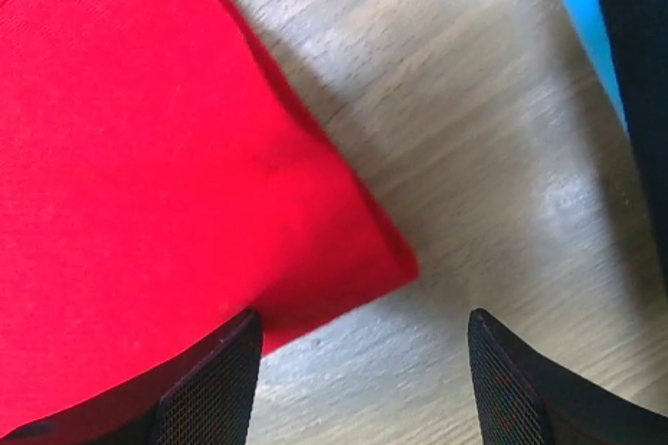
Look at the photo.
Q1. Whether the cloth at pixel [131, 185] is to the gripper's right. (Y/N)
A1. N

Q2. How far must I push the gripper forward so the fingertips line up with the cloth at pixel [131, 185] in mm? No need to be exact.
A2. roughly 30 millimeters

